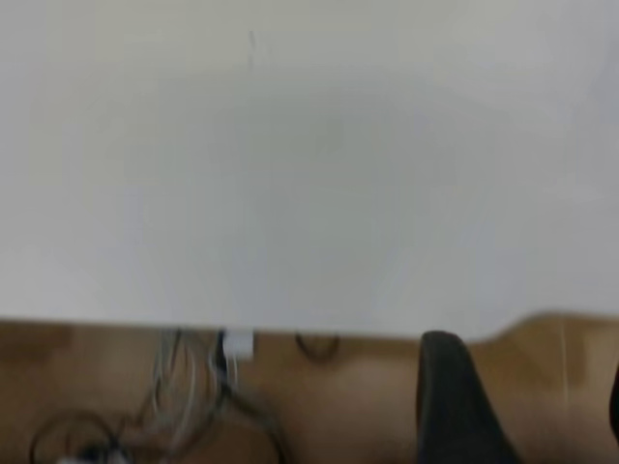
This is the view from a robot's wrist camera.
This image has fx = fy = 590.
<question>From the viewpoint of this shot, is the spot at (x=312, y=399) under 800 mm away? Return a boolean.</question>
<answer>False</answer>
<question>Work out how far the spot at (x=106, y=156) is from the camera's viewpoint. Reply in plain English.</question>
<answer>Somewhere near 483 mm.</answer>
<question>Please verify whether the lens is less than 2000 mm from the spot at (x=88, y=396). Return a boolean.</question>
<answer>True</answer>
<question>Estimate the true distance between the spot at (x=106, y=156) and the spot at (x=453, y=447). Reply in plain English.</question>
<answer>I'd say 452 mm.</answer>
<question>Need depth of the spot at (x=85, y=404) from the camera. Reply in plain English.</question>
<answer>Maybe 1024 mm.</answer>
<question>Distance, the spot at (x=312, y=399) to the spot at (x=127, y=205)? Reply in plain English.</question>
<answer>My estimate is 633 mm.</answer>
